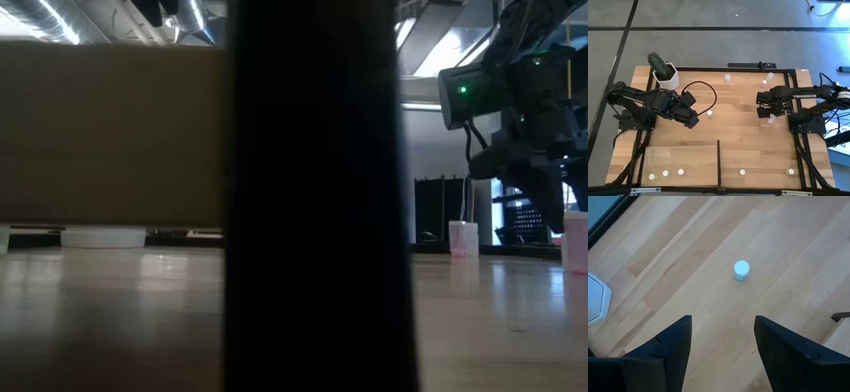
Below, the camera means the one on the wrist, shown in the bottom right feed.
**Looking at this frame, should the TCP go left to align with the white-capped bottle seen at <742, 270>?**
no

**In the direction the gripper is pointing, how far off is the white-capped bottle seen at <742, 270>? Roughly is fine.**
It's 21 cm.

